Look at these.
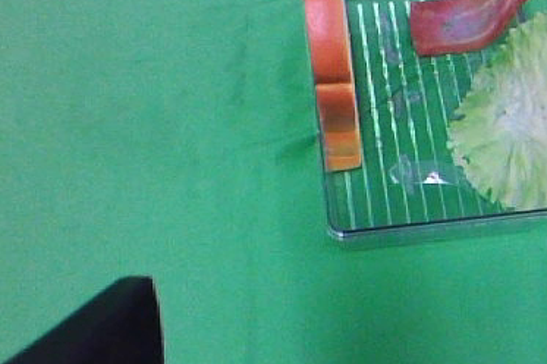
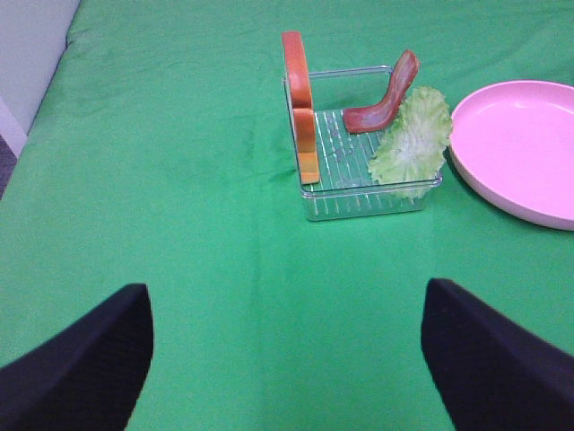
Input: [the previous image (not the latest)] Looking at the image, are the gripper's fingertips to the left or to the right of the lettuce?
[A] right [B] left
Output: B
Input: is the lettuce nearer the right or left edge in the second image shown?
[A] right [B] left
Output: A
